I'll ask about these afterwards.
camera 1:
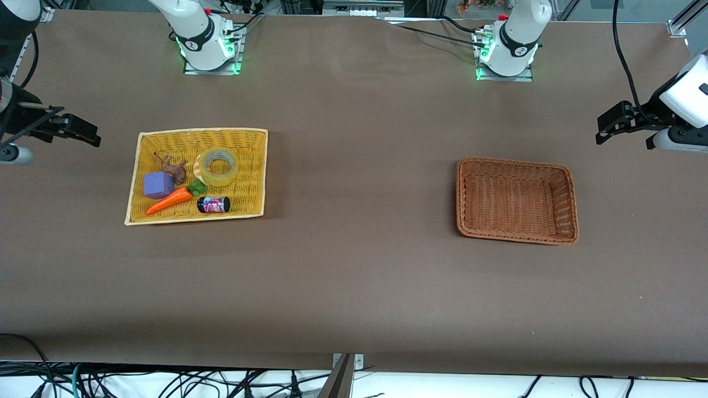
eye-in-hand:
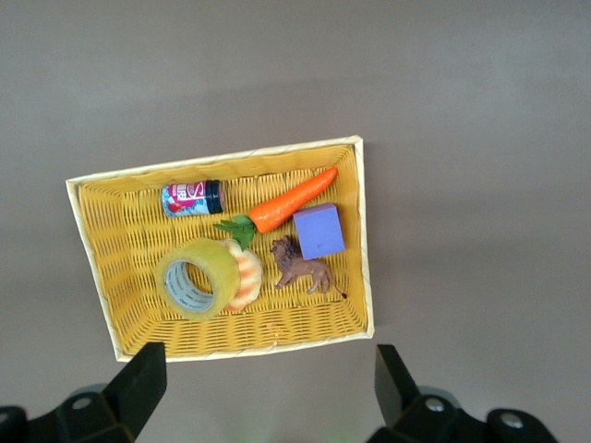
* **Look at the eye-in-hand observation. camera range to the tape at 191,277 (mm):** 562
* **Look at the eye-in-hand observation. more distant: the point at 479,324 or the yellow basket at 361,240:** point at 479,324
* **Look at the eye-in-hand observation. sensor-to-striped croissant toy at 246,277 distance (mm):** 526
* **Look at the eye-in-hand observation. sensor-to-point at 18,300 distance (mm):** 567
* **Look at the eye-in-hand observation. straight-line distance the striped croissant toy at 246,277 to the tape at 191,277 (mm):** 99
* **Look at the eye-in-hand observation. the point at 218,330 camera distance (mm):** 565
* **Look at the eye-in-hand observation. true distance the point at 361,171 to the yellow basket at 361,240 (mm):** 94
